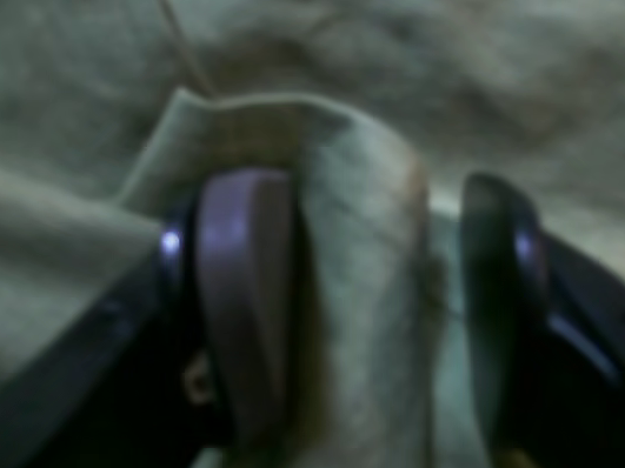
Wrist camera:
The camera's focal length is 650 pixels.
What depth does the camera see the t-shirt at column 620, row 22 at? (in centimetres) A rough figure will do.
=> 11
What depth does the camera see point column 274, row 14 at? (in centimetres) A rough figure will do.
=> 12
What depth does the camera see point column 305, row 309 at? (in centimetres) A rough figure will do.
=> 11
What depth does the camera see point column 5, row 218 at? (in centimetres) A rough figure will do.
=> 13
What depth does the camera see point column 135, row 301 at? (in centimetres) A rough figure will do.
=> 9
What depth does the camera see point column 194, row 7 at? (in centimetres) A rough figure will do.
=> 12
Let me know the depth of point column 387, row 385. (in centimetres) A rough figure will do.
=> 10
